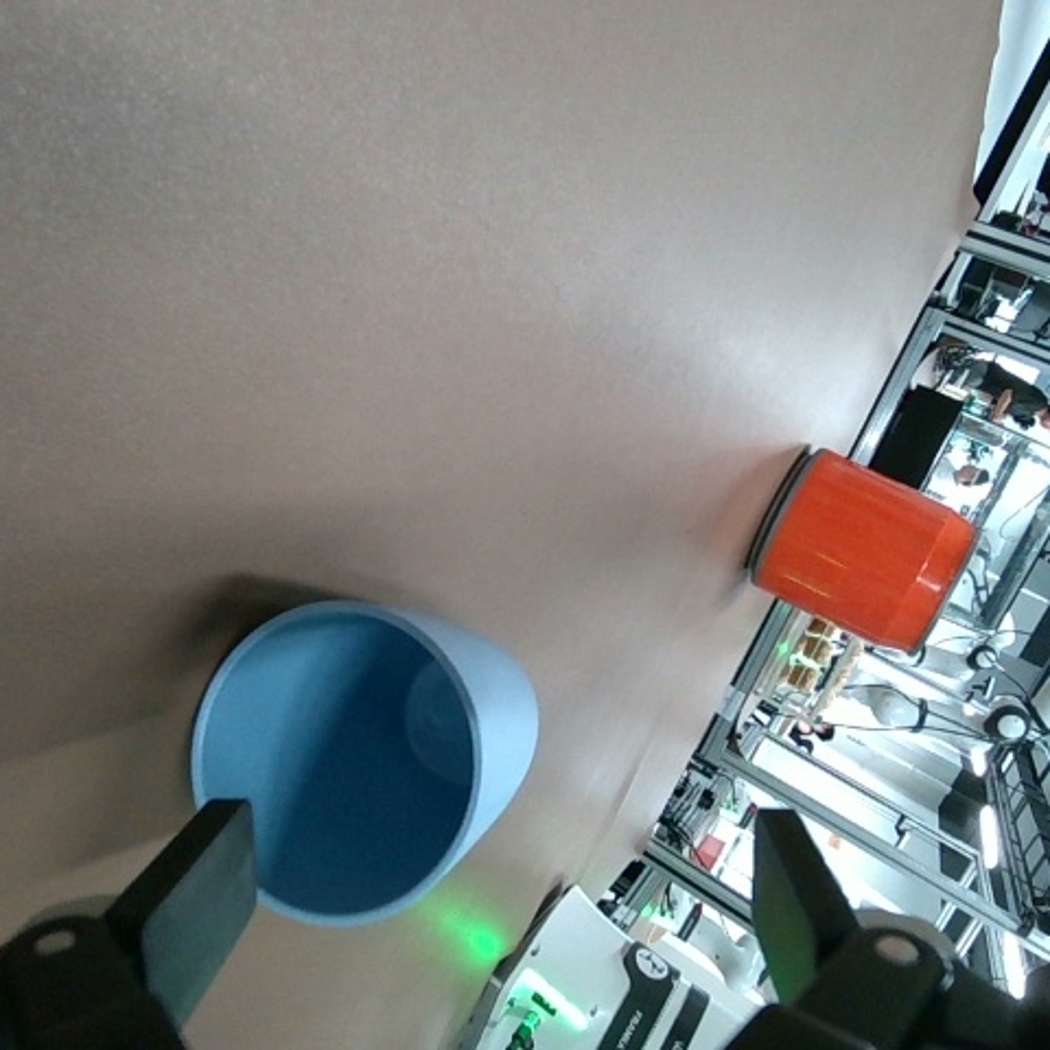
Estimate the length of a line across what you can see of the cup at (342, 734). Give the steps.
True size ≈ 8.0 cm
Edge pixels: (246, 637), (462, 854)
Size in pixels = √((462 − 246)² + (854 − 637)²) = 306 px
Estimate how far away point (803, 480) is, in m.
0.967
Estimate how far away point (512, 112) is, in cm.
22.2
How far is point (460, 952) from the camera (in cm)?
64.2
